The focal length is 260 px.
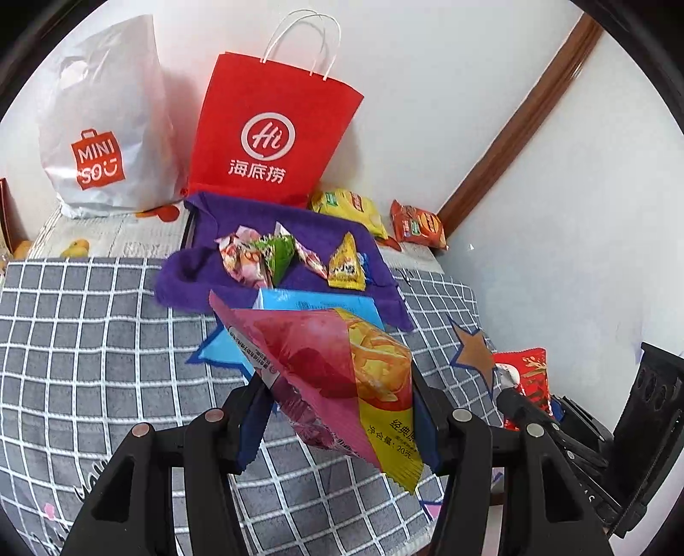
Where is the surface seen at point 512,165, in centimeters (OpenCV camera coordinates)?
(48.7, -36.4, 54.3)

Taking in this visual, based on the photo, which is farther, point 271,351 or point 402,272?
point 402,272

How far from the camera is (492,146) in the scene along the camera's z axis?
551 mm

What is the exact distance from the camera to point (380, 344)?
0.334ft

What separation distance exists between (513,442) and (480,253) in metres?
0.718

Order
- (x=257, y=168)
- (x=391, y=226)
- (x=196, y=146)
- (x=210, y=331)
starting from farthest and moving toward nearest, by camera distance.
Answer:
(x=391, y=226), (x=257, y=168), (x=196, y=146), (x=210, y=331)

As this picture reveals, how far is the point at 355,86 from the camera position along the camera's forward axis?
0.380 metres

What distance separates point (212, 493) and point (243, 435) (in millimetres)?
26

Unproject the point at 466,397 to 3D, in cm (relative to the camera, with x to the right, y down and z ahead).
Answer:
(22.0, 17.0, 38.6)

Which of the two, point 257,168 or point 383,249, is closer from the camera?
point 257,168

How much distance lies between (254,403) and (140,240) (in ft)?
1.201

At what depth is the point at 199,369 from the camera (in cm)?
24.8

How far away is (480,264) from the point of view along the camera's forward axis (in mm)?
661

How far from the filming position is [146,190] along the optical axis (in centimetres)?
30.7

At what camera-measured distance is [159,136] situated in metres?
0.265

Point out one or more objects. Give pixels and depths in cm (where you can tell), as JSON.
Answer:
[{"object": "orange packet", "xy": [418, 226], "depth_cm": 64.8}, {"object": "purple cloth tray", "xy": [205, 273], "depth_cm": 32.3}, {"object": "blue box", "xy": [324, 303]}, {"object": "grey checked cloth", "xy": [85, 341]}, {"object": "yellow chip packet", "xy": [351, 209], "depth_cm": 53.4}, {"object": "white Miniso plastic bag", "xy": [102, 128]}]

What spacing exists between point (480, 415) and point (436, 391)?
1.305 feet

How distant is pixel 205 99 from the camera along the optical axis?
0.835 feet
